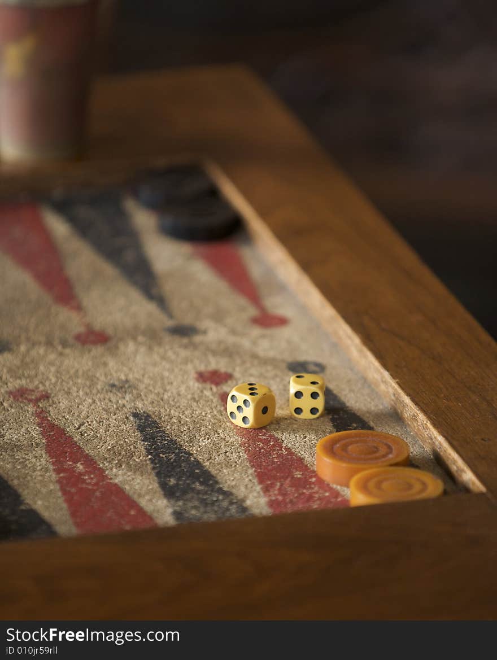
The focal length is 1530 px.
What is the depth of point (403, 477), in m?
0.470
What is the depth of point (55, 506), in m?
0.465
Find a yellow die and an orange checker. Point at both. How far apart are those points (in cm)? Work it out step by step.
Yellow die: pixel (251, 405), depth ~ 50.0 cm
Orange checker: pixel (357, 454), depth ~ 48.2 cm
Difference in the image plane ~ 3.7 cm
Depth difference = 50.0 - 48.2 = 1.8 cm
Distance = sqrt(difference in the image plane**2 + depth difference**2) = sqrt(3.7**2 + 1.8**2) = 4.1 cm
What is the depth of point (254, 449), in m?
0.495
